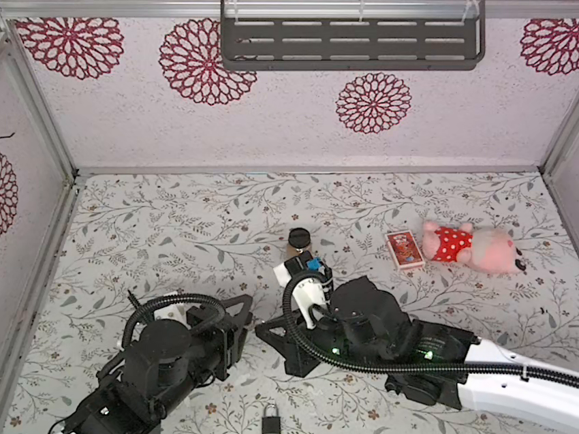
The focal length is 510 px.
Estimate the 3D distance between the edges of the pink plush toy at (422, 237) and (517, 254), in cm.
18.7
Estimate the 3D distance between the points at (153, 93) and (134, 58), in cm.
8.6
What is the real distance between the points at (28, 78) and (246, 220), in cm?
53.8
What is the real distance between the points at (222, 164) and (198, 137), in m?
0.098
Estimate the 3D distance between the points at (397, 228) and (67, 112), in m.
0.790
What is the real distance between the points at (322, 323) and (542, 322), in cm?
57.0
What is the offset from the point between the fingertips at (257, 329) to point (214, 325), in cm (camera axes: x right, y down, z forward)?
-5.1, -2.0, -6.7
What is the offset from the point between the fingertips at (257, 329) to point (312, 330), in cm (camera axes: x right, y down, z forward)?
7.3, -1.6, -7.8
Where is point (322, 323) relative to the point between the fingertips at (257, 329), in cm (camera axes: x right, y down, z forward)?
8.6, -2.4, -7.6
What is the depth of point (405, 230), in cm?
111.4
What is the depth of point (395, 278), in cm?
104.8
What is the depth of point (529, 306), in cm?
100.2
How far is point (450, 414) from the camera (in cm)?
87.1
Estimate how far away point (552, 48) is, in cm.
104.2
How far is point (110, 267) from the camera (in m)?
1.061
